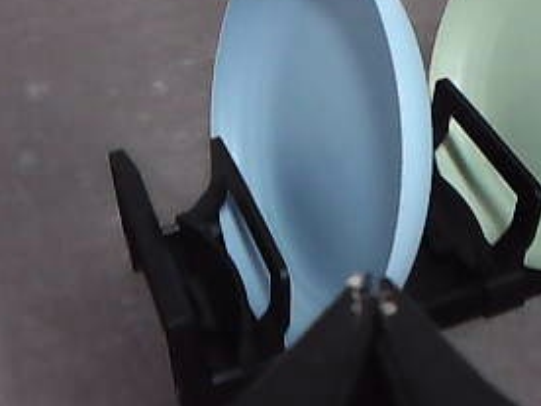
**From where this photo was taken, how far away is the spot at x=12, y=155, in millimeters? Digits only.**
578

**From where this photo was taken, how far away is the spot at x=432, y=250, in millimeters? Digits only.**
490

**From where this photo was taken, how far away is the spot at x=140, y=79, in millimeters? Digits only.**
627

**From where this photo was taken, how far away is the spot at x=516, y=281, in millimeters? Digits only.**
460

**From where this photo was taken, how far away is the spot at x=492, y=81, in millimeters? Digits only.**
517

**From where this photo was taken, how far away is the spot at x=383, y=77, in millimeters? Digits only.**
388

